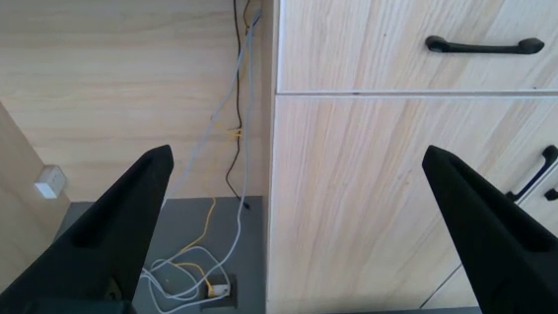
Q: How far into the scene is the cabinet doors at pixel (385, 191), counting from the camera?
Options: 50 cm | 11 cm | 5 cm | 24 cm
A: 50 cm
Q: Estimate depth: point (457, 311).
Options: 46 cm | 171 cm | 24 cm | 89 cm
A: 89 cm
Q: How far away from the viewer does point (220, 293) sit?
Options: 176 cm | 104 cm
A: 104 cm
